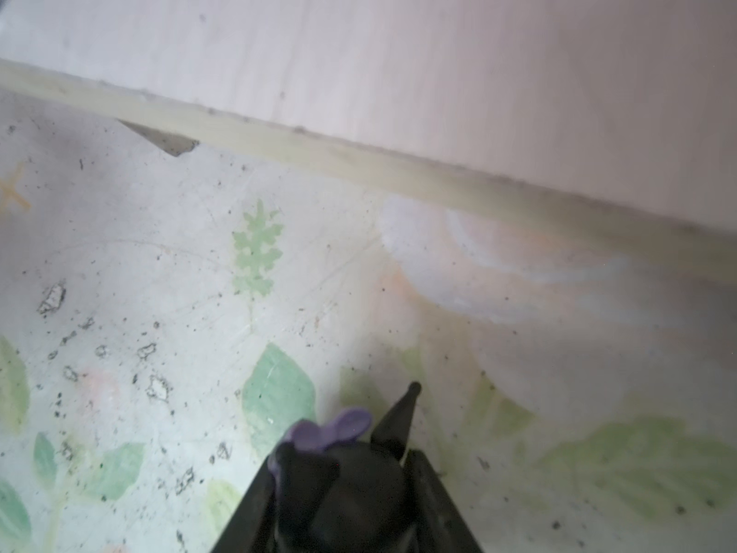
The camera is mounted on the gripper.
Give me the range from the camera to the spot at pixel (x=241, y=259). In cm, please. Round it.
12 centimeters
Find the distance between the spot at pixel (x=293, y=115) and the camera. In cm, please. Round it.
5 centimeters
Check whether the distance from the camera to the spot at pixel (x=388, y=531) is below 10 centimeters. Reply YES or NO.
YES
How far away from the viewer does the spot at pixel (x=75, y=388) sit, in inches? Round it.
5 inches
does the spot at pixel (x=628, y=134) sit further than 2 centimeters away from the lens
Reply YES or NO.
YES
